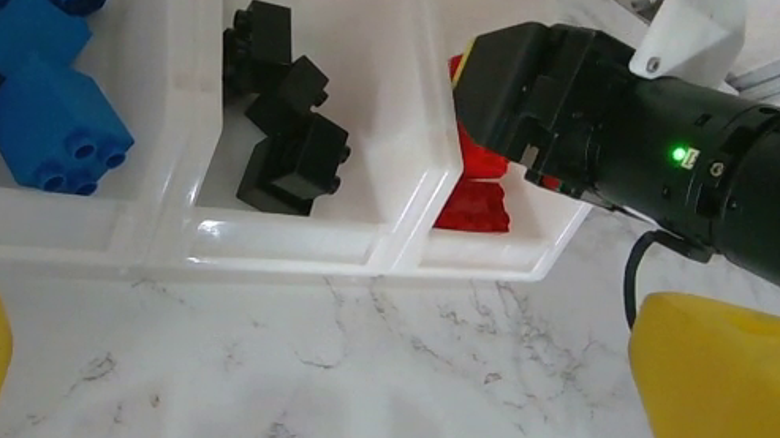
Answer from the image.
estimated depth of the containers seen at x=285, y=247 = 266 mm
the containers seen at x=285, y=247 sideways distance from gripper = 15 mm left
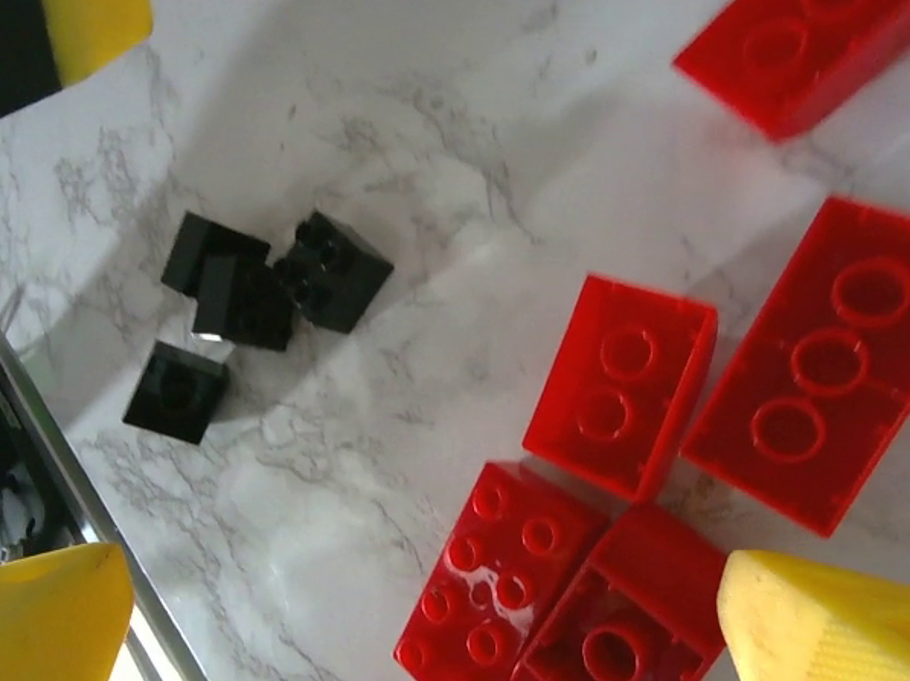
estimated depth of the red legos seen at x=627, y=381 = 144 mm
the red legos seen at x=627, y=381 sideways distance from gripper = 48 mm right
